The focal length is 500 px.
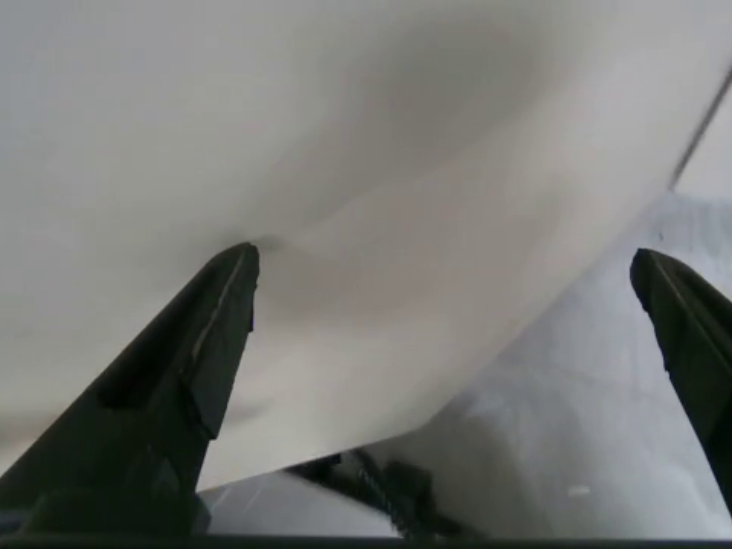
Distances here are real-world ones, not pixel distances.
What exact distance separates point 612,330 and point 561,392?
0.106 metres

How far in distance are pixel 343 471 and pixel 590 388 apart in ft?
1.122

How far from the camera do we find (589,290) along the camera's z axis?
2.135 ft

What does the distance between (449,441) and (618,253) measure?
1.139 ft

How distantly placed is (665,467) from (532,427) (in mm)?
162

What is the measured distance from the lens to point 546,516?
24.02 inches

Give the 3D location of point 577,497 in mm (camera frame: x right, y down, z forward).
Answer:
(265, 281, 600)

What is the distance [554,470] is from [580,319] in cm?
19.9

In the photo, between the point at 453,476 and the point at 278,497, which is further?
the point at 453,476

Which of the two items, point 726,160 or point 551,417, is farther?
point 551,417

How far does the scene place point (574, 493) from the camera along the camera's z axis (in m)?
0.602

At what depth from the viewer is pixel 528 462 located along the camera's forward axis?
2.072 feet

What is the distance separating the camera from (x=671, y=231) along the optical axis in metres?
0.623

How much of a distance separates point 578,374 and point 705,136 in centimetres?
33.6

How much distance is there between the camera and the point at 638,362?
60.7 cm

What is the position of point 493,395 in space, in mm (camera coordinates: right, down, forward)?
(175, 166, 668)

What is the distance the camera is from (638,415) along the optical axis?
0.594 metres

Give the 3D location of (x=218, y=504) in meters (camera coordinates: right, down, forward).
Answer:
(-0.145, 0.228, 0.508)

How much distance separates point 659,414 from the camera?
1.917 ft

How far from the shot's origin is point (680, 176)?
49.4cm
